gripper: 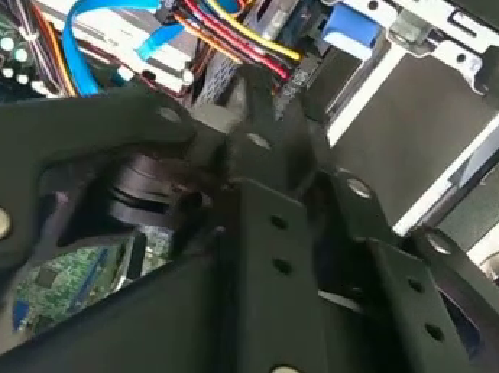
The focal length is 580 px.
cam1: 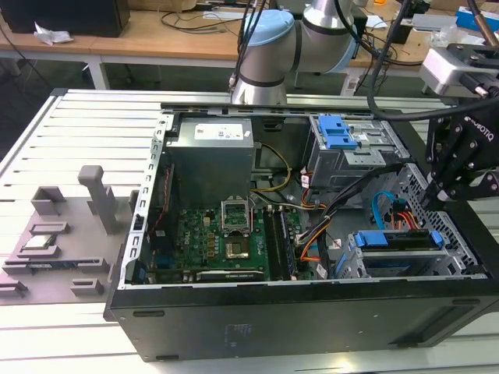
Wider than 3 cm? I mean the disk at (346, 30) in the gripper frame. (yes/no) no
